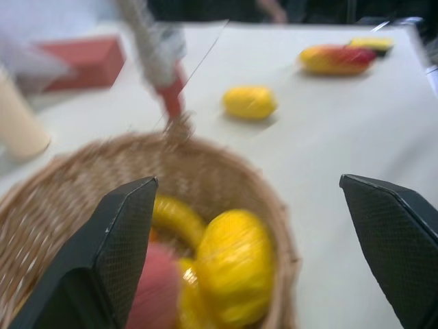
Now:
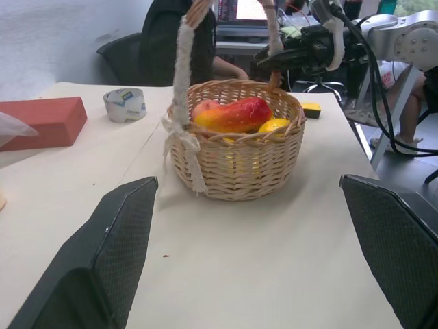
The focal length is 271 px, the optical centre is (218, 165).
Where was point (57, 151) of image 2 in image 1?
[97, 92]
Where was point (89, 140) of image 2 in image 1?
[128, 81]
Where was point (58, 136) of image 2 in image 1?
[97, 77]
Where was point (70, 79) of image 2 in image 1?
[110, 17]
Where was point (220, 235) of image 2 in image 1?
hidden
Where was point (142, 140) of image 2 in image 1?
hidden
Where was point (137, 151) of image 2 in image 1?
hidden
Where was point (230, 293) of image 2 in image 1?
hidden
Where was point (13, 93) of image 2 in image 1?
[56, 32]
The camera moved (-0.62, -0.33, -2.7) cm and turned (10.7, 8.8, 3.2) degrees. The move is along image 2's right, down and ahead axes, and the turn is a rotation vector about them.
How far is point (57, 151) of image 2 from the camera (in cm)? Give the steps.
Match in image 1: (97, 92)
Lens distortion: small
With the camera's turn undone = (97, 92) rotated by (-10.7, -8.8, -3.2) degrees = (45, 149)
Disparity in x = 45 - 57 = -12 px
Pixels from centre = 45 - 218 = -173 px
Depth = (focal length * move right - pixels from centre * move ahead) / disparity = (271 * (-0.62) - (-173) * (-2.7)) / (-12) = (-168.02 - 467.1) / (-12) = -635.12 / (-12) = 52.9 cm
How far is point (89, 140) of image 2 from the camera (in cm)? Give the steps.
Match in image 1: (128, 81)
Lens distortion: small
With the camera's turn undone = (128, 81) rotated by (-10.7, -8.8, -3.2) degrees = (80, 137)
Disparity in x = 80 - 89 = -9 px, too small to triangulate
Depth by eye ≈ 56.2 cm
